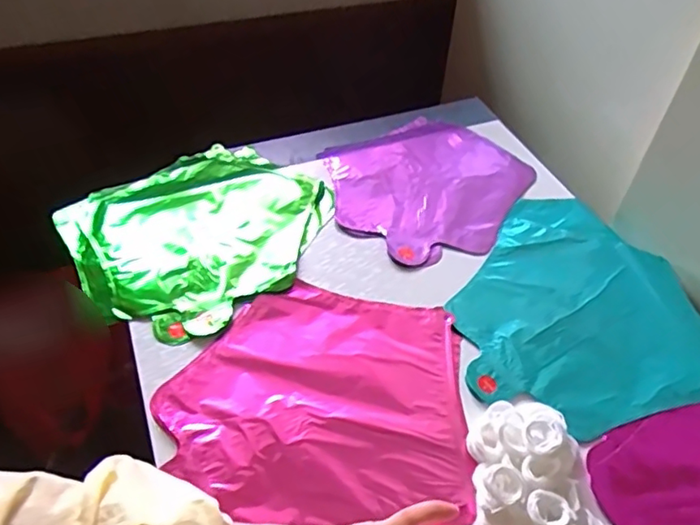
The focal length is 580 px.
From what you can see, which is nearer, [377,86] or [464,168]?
[464,168]

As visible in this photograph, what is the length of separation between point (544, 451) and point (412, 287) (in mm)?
196

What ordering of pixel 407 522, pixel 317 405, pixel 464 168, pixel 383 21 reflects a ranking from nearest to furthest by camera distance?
pixel 407 522 → pixel 317 405 → pixel 464 168 → pixel 383 21

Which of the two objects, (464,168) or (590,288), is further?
(464,168)

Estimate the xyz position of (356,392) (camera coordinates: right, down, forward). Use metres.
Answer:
(0.005, 0.105, 0.469)

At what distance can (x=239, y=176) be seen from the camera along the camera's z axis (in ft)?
2.162

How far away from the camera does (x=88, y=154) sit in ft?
3.893

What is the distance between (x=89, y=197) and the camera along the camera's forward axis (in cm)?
62.8

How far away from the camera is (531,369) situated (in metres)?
0.489

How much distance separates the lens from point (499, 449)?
424 millimetres

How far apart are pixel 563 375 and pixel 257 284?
28.1cm

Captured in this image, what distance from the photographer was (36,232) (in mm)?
1248

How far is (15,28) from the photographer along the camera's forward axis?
0.876 m

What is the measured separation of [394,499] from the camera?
1.349ft

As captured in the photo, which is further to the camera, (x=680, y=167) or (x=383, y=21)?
(x=383, y=21)

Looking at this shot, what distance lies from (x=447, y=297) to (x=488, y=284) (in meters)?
0.048

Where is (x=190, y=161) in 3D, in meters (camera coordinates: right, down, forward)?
(-0.193, -0.122, 0.699)

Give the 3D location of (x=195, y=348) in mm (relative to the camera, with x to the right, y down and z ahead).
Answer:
(-133, 73, 495)

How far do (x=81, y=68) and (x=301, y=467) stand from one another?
87.0 cm

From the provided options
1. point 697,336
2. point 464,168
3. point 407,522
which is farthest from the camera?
point 464,168

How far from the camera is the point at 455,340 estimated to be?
0.506 m

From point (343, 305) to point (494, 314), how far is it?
0.139 metres

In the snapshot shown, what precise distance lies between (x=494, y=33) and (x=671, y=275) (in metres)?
0.698
